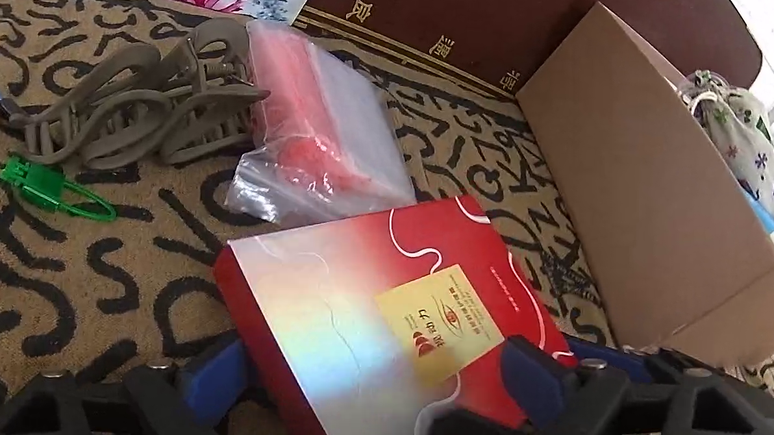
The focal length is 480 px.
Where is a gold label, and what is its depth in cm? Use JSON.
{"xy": [382, 305], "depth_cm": 15.3}
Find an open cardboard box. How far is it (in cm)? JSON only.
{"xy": [654, 201], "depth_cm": 26.3}
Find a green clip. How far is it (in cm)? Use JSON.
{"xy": [50, 185], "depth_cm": 14.3}
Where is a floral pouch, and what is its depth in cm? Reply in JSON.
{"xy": [752, 136], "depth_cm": 25.1}
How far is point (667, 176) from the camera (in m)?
0.257
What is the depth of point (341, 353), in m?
0.137
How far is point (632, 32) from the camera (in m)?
0.362
